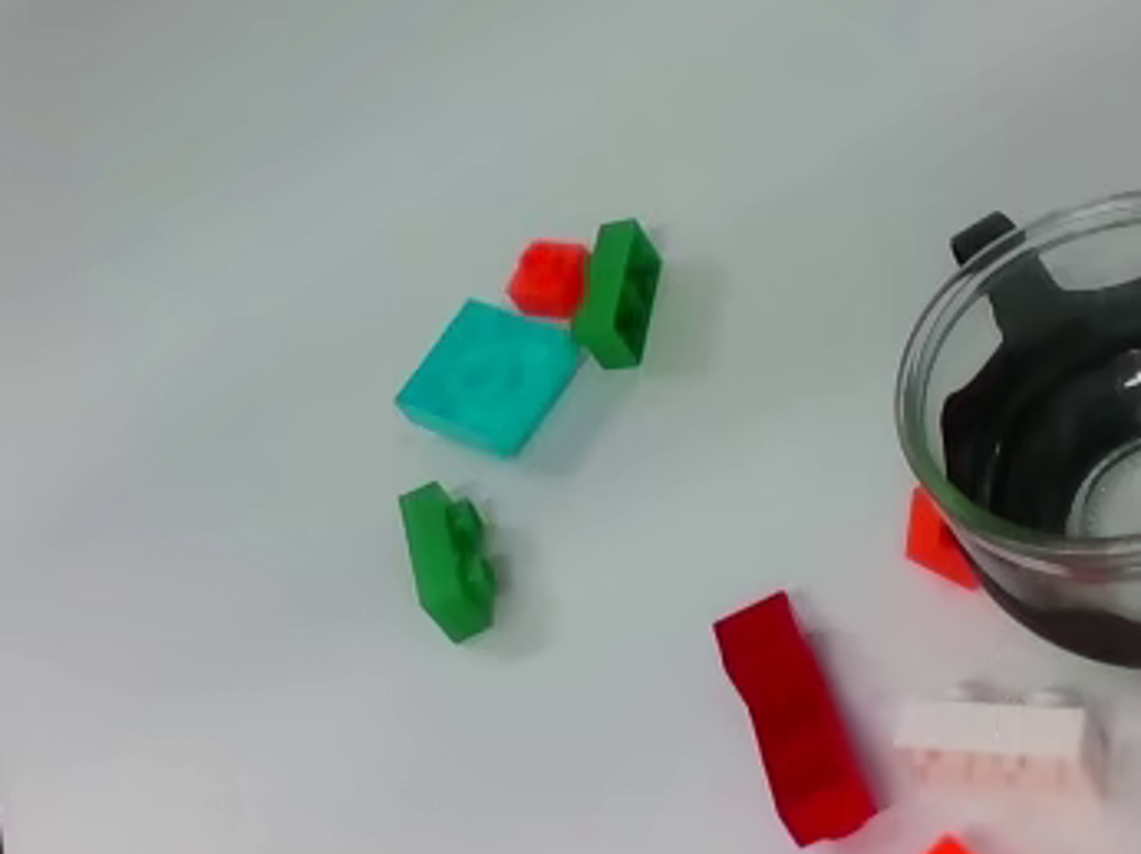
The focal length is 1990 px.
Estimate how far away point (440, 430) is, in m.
0.445
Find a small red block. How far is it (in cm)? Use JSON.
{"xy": [545, 288], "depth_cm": 45.1}
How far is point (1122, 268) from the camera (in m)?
0.355
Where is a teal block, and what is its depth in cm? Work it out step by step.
Pixel: (493, 377)
Edge pixels: (449, 436), (533, 321)
Span in pixels = √((533 - 449)² + (436 - 321)²) = 142 px
Actual span ≈ 3.2 cm
Distance = focal length · actual span / span in pixels = 1990 · 3.2 / 142 = 44.8 cm
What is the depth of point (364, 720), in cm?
41.1
